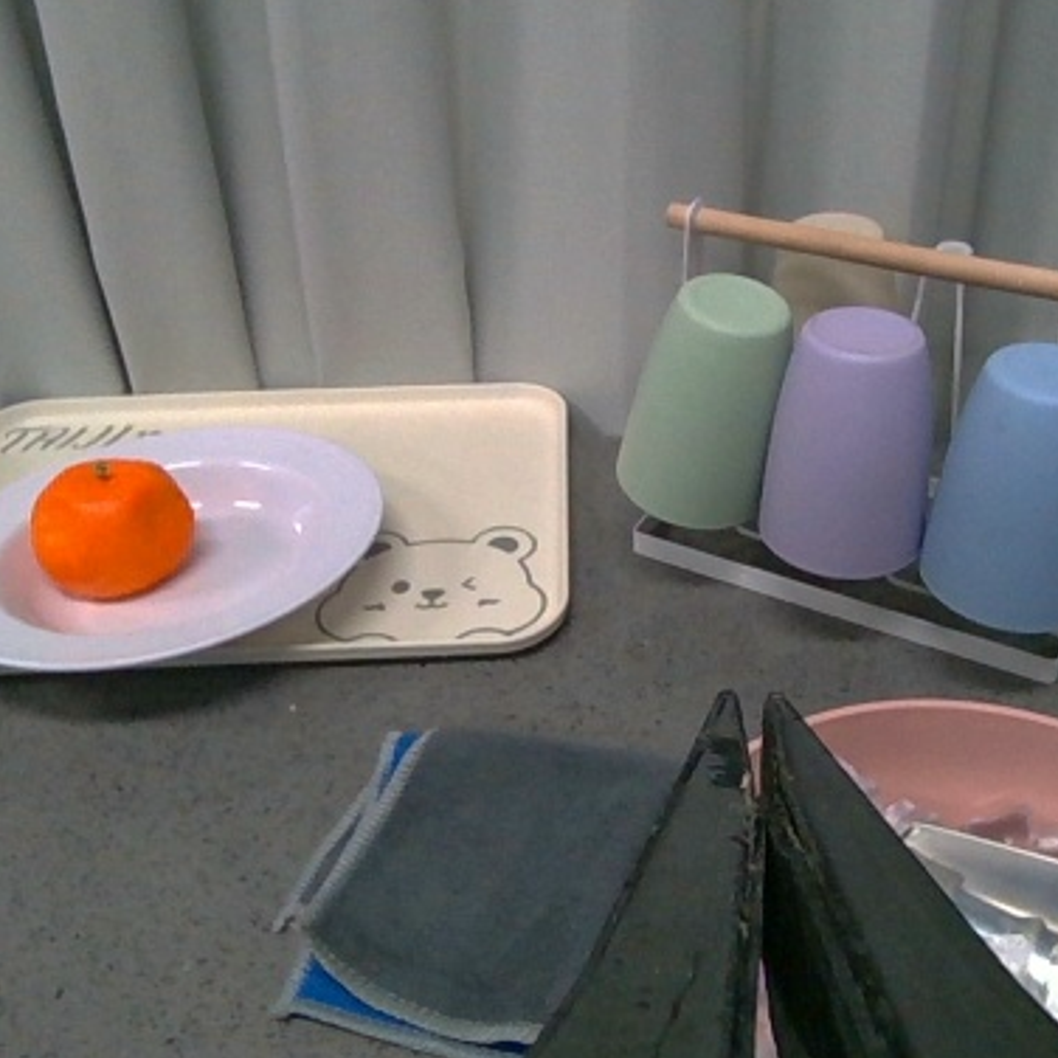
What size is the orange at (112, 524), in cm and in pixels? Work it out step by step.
Physical size: about 6.9 cm
Edges: (112, 460), (112, 597)
Apparent size = 597 - 460 = 137 px
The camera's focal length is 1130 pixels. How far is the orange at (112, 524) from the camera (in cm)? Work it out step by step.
Distance from the camera = focal length * physical size / apparent size = 1130 * 6.9 / 137 = 56.9 cm
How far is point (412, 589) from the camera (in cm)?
58.7
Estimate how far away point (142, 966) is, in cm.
39.9
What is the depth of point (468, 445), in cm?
71.2
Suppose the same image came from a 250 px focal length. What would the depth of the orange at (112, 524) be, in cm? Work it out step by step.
Distance from the camera = focal length * physical size / apparent size = 250 * 6.9 / 137 = 12.6 cm
